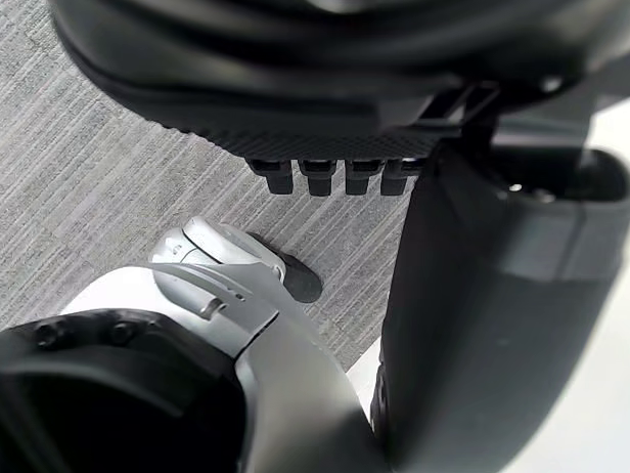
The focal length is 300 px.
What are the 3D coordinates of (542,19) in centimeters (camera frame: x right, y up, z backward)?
(2.9, 2.8, -3.8)

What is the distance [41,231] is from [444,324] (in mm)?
732

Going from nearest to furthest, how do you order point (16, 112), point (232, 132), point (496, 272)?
point (496, 272), point (232, 132), point (16, 112)

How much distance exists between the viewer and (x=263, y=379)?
0.07 meters

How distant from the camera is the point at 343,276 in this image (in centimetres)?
62.5

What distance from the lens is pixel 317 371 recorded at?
0.272 ft

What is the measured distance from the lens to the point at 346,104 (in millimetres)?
51

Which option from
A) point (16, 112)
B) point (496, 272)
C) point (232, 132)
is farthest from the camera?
point (16, 112)

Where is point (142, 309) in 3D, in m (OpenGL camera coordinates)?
(-0.043, -0.018, -0.078)

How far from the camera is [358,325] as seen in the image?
634 mm

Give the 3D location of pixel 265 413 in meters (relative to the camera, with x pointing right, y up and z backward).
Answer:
(-0.010, -0.037, -0.063)

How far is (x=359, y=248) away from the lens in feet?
2.05

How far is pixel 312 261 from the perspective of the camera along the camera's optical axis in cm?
61.9

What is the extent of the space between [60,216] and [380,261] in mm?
605

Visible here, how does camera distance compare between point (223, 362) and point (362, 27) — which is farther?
point (223, 362)

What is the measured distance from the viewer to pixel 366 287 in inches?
24.82

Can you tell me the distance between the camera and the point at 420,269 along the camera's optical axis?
55mm

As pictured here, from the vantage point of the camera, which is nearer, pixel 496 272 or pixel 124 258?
pixel 496 272

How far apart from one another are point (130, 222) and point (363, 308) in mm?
481

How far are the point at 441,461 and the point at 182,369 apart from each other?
0.06 meters

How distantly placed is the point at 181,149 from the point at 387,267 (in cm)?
46.1

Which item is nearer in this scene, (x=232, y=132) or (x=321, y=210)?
(x=232, y=132)

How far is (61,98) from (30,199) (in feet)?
0.61
